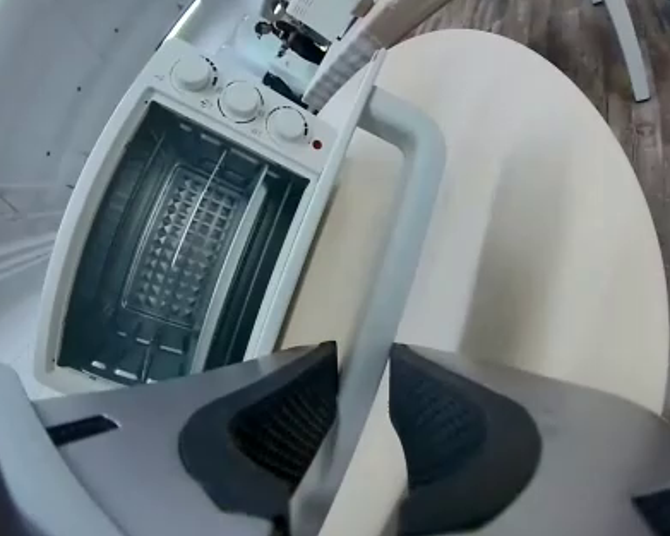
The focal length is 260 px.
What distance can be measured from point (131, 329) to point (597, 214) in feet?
1.790

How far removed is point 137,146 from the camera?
235 millimetres

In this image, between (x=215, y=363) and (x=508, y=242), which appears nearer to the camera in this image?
(x=508, y=242)

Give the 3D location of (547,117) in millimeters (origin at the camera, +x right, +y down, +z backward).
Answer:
(134, -90, -114)

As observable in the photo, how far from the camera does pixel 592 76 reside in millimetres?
554

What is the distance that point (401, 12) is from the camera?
0.477 m

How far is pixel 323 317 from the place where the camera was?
29.3 cm

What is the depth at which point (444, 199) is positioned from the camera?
0.181 meters

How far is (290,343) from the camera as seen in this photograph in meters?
0.337

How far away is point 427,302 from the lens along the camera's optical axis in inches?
6.76

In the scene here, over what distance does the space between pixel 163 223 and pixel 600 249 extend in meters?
0.554

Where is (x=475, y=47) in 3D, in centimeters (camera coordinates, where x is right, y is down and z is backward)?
(14.0, -21.9, -18.0)

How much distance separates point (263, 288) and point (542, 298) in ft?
0.905

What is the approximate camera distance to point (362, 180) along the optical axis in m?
0.306

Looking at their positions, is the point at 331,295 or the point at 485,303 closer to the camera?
the point at 485,303

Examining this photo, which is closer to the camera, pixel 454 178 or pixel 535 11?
pixel 454 178

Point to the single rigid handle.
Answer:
[415,201]
